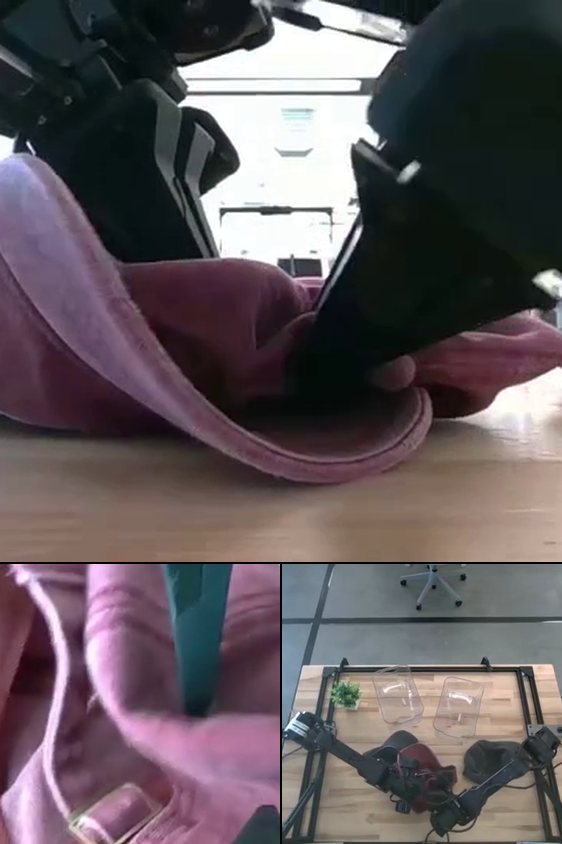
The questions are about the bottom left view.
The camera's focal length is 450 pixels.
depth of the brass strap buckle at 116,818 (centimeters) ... 13
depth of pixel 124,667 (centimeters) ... 12
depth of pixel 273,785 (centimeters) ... 10
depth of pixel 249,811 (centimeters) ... 11
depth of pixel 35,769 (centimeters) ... 15
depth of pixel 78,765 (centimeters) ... 14
